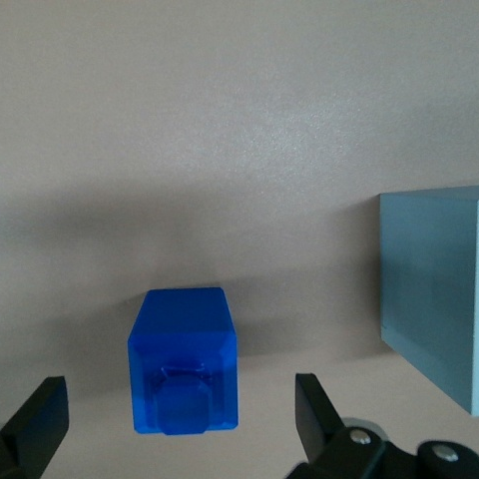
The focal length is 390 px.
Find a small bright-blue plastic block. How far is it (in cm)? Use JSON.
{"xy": [183, 344], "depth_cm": 16.4}
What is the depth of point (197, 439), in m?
0.245
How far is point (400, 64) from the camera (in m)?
0.214
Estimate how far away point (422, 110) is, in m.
0.218
